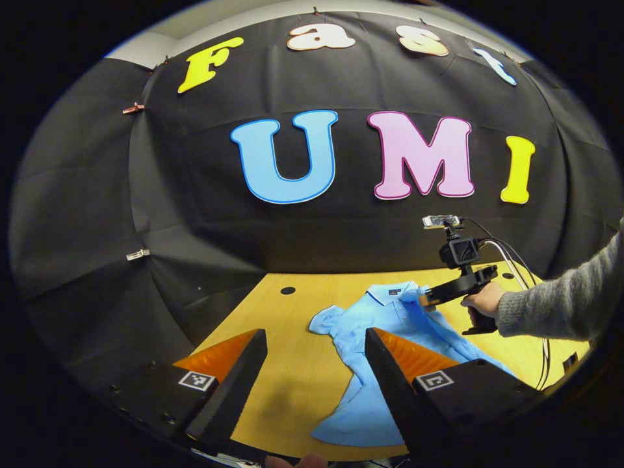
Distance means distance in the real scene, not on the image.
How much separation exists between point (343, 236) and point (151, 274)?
707 millimetres

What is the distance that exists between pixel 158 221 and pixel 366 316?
78.5cm

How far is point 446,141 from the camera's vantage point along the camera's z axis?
48.8 centimetres

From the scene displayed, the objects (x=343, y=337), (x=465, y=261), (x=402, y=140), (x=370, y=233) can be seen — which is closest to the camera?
(x=465, y=261)

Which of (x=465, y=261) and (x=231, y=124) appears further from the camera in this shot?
(x=231, y=124)

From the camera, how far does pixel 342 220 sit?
25.82 inches

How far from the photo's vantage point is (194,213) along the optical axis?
2.240ft

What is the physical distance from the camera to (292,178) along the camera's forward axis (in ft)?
1.990

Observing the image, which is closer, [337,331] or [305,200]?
[337,331]

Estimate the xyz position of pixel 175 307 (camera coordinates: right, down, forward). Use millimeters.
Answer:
(-527, 318, 625)

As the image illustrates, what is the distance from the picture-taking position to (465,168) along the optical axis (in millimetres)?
505

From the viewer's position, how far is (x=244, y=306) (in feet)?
1.951

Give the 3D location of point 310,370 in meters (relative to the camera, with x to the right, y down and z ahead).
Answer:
(-0.004, 0.307, 0.329)

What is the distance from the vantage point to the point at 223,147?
592 mm

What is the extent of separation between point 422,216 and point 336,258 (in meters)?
0.345

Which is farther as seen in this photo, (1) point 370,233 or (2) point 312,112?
(1) point 370,233

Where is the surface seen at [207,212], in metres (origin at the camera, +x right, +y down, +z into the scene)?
(-0.375, -0.090, 0.678)

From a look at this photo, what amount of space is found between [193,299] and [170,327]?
17.1 cm

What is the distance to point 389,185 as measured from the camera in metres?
0.576

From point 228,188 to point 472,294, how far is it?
73.4 centimetres

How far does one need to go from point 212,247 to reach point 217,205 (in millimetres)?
194

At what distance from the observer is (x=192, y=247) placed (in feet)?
2.294

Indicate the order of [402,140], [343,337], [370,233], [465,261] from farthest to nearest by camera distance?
[370,233]
[402,140]
[343,337]
[465,261]
